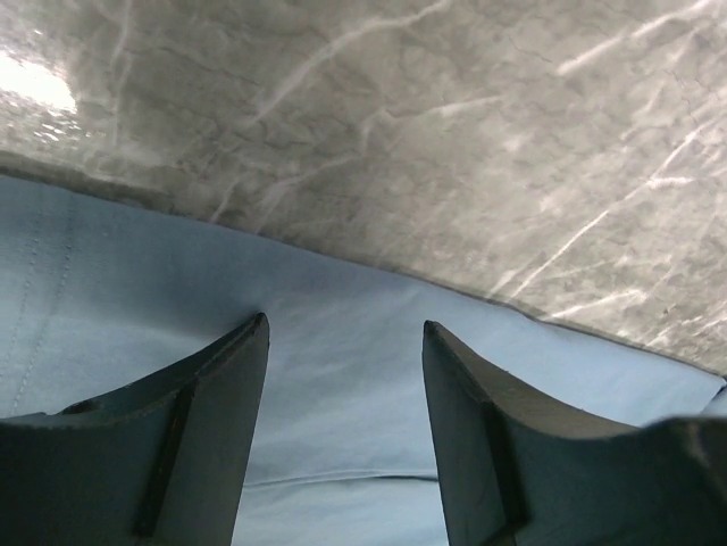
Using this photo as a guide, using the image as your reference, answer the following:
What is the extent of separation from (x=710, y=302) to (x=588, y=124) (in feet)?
0.675

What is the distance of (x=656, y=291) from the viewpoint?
257mm

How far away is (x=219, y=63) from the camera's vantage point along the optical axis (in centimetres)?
11.2

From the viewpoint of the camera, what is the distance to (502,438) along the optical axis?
6.6cm

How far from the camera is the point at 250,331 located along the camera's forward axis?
130mm

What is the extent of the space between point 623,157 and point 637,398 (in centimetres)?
21.3

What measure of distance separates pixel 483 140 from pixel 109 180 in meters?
0.117

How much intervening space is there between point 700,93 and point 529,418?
17.9 cm

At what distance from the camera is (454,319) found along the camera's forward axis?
0.674 feet

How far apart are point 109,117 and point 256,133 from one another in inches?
1.44

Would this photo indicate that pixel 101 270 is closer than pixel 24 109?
No

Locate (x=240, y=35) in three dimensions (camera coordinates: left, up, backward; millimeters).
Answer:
(30, 60, -110)

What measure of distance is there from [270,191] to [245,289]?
3.8cm

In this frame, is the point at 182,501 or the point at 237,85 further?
the point at 237,85

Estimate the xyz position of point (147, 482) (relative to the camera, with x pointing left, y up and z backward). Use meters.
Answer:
(0.034, -0.032, -0.069)

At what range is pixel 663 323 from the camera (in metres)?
0.285

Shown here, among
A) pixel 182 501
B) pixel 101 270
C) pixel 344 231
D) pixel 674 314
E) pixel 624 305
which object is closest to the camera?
pixel 182 501

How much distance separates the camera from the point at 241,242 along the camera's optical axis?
143 millimetres

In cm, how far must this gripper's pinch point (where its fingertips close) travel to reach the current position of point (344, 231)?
3.4

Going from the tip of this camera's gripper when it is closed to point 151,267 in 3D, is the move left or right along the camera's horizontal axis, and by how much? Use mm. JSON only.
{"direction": "left", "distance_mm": 60}

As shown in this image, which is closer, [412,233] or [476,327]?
[412,233]

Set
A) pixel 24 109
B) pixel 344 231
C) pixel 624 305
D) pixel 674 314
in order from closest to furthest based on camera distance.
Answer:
pixel 24 109 → pixel 344 231 → pixel 624 305 → pixel 674 314

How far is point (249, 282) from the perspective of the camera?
0.155 metres

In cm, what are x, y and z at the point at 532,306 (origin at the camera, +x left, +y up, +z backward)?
(-8.5, -1.5, -22.3)

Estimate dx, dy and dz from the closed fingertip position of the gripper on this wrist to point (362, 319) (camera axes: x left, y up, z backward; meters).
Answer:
(-0.006, 0.000, -0.036)

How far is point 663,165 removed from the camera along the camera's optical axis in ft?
0.637

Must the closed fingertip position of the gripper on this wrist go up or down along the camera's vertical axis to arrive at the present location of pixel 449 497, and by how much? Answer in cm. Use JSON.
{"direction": "down", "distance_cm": 3.6}
